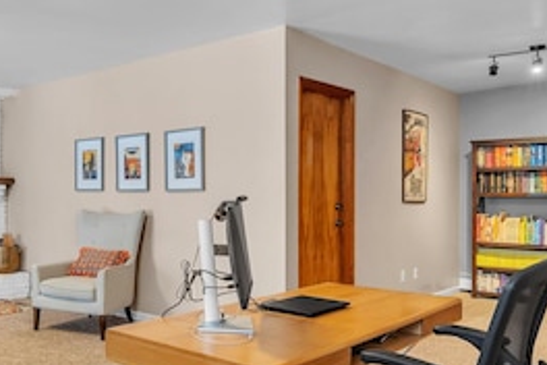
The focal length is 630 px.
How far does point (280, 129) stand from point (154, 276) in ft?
5.73

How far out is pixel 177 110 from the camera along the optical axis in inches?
206

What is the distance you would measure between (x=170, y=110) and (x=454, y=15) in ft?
7.23

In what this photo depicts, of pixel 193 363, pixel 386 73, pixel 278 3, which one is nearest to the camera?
pixel 193 363

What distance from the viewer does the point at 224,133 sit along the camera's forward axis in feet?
16.3

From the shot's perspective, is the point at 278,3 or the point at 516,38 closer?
the point at 278,3

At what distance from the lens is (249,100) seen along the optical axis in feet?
15.8

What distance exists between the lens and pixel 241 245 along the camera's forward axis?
6.61ft

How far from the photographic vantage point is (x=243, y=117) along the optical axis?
16.0 feet

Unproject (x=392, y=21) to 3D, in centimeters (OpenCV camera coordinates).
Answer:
(78, -111, 471)

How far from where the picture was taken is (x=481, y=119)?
7621 mm

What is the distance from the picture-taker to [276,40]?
4.69m

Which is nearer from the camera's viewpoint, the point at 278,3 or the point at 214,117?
the point at 278,3

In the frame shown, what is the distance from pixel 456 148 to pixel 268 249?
368cm

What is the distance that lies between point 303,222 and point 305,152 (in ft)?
1.84

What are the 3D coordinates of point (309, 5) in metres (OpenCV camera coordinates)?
(0.20, -1.13, 4.21)

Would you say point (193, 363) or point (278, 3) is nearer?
point (193, 363)

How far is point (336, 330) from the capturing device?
2.04 meters

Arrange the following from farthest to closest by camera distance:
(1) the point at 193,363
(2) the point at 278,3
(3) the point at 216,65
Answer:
(3) the point at 216,65 > (2) the point at 278,3 > (1) the point at 193,363

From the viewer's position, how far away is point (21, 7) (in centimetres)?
387

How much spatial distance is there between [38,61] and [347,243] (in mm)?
3147

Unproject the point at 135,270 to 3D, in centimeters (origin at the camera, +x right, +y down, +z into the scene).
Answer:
(-121, 77, 533)

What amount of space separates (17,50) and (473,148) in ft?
16.3
